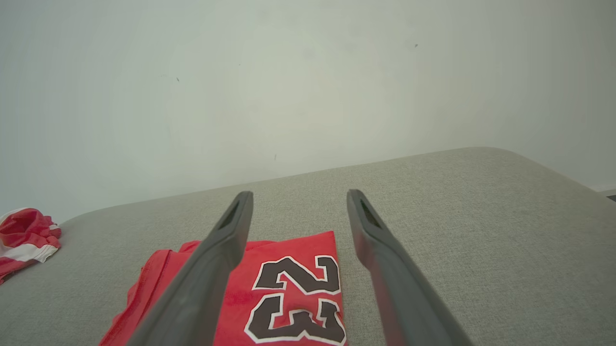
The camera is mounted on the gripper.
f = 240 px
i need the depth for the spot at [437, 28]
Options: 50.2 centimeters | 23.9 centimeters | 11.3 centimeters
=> 50.2 centimeters
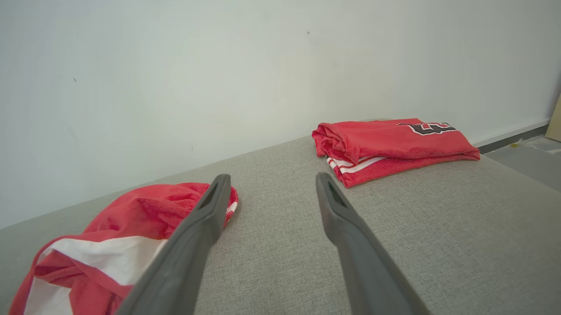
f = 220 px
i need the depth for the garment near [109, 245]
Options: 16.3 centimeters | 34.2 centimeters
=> 16.3 centimeters
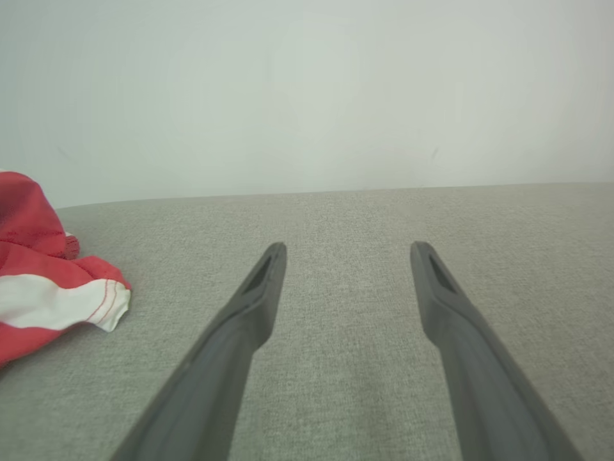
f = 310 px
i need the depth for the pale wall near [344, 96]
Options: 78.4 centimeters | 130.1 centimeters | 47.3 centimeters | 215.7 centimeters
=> 47.3 centimeters
